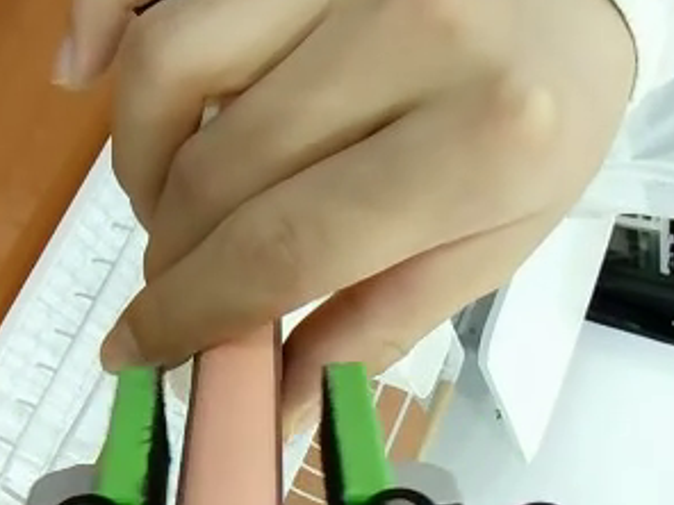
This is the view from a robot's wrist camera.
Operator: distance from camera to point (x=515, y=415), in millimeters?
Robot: Depth: 1408 mm.
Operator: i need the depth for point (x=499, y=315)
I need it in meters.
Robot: 1.195 m from the camera.
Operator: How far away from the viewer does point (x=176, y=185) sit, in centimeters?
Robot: 16.2 cm from the camera.
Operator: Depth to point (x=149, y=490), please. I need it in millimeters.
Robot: 117 mm or so.
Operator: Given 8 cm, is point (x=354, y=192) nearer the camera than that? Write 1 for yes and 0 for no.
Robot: 0
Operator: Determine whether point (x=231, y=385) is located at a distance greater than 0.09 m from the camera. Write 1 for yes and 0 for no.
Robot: 1
